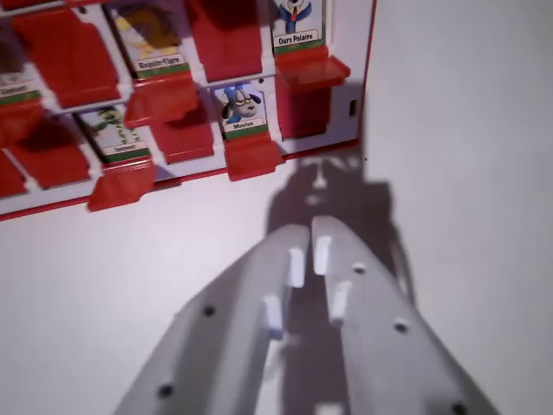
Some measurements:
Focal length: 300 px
Input: Has the spot at column 276, row 402 got more than 90mm of space between it and the camera? (Y/N)
Output: Y
Input: Has the spot at column 103, row 105 got more than 60mm of space between it and the camera? (Y/N)
Output: Y
Input: Has the spot at column 479, row 60 got more than 300mm of space between it and the camera? (Y/N)
Output: N
Input: Has the spot at column 453, row 52 got more than 400mm of space between it and the camera? (Y/N)
Output: N
Input: Has the spot at column 399, row 32 got more than 100mm of space between it and the camera? (Y/N)
Output: Y
Input: Has the spot at column 446, row 248 got more than 80mm of space between it and the camera? (Y/N)
Output: Y
